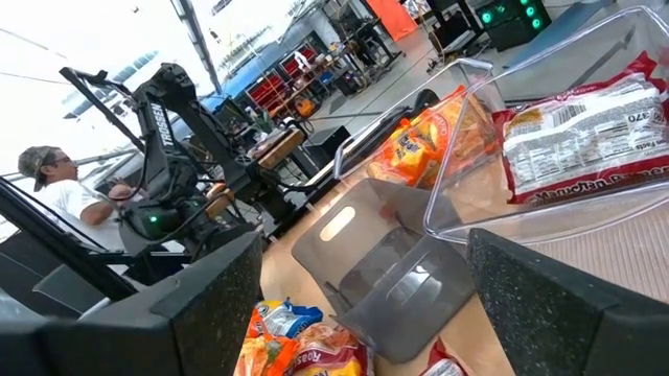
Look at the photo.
the red-and-white packet at column 583, row 140 lateral position vs fingertips: Right by 0.19 m.
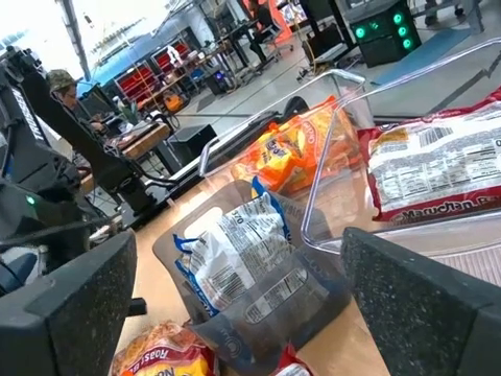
the red-and-white Maruchan packet at column 453, row 160 lateral position vs fingertips: Right by 0.19 m.
